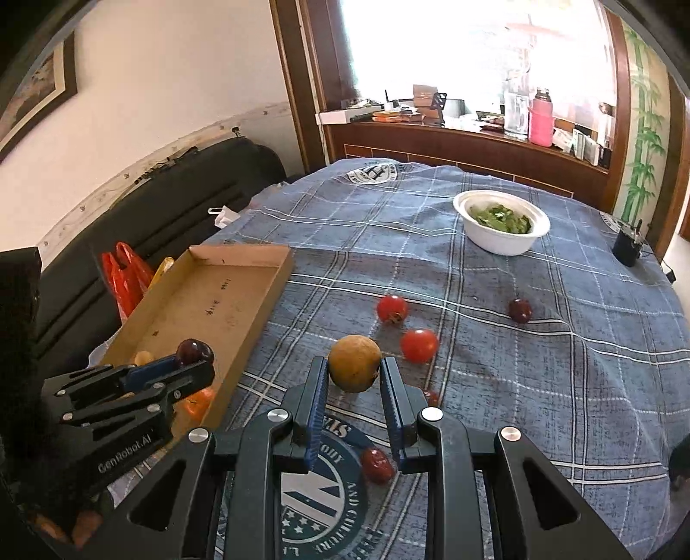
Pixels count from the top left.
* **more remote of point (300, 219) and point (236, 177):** Point (236, 177).
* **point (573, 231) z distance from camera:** 356 millimeters.
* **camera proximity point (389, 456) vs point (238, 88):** Point (389, 456).
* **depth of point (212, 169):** 1037 millimeters.
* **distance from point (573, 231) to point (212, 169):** 1366 millimeters.
